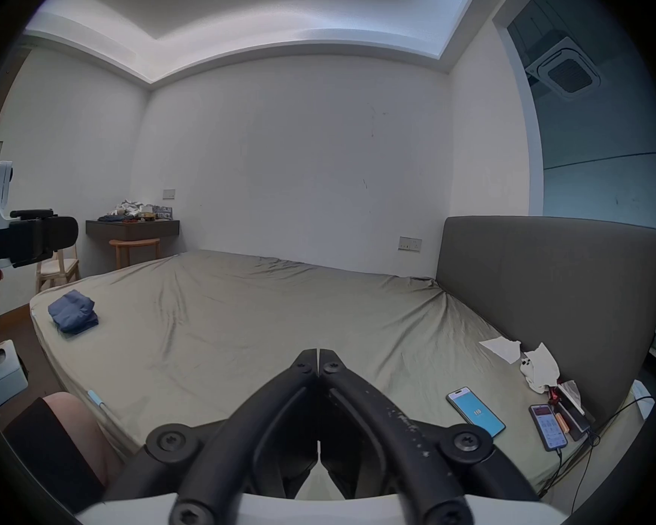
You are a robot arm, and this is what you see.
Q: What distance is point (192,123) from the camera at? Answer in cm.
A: 143.2 centimeters
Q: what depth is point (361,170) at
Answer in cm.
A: 144.6 centimeters
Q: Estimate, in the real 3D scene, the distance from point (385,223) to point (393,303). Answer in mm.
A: 715 millimeters
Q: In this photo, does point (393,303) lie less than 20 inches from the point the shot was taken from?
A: No
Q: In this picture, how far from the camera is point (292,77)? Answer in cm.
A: 132.0 centimeters
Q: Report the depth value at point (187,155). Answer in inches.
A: 58.9 inches
